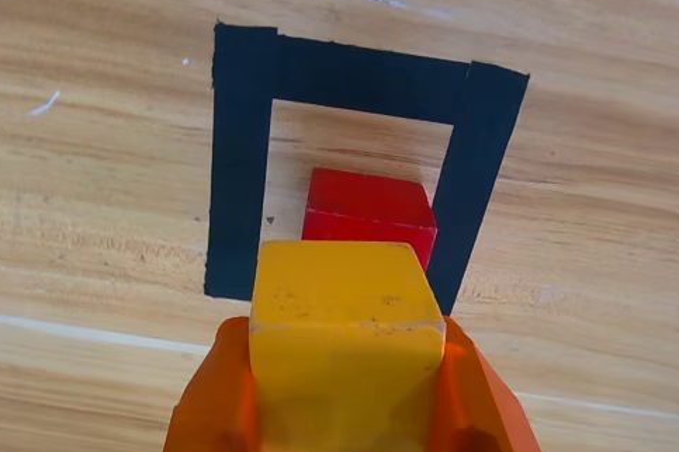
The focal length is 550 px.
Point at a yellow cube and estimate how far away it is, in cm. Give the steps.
Position in the image: (346, 315)
Endpoints: (250, 351), (442, 351)
Apparent span = 442 − 250 = 192 px
Actual span ≈ 4.1 cm
Depth = focal length × actual span ÷ apparent span = 550 × 4.1 ÷ 192 = 11.7 cm
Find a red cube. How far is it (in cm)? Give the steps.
Position in the image: (361, 208)
Endpoints: (309, 198), (435, 229)
Apparent span = √((435 − 309)² + (229 − 198)²) = 130 px
Actual span ≈ 4.0 cm
Depth = focal length × actual span ÷ apparent span = 550 × 4.0 ÷ 130 = 16.9 cm
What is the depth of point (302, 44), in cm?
17.6
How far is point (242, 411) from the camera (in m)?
0.110
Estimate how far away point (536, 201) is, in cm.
19.9
